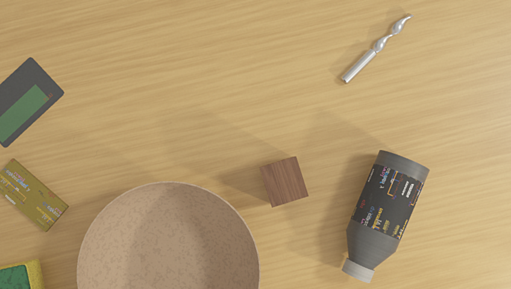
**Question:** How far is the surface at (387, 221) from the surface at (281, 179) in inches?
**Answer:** 4.3

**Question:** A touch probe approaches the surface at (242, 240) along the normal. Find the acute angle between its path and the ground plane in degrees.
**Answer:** 35

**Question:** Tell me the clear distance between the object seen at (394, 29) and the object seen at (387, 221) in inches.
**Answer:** 3.0

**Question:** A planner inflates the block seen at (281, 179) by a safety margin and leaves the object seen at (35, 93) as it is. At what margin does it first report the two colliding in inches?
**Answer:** 8.6

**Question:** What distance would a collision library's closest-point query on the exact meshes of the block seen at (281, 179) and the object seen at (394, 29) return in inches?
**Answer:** 3.7

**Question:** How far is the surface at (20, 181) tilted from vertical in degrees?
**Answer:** 90

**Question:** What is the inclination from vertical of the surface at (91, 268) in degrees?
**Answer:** 22

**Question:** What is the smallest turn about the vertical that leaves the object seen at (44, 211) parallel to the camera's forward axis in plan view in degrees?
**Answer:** 48

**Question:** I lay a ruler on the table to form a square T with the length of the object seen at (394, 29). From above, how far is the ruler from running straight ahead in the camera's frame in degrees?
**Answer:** 45

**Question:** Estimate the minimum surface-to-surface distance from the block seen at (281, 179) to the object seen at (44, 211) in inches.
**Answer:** 8.0

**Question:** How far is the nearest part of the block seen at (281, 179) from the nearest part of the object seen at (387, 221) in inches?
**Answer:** 2.0

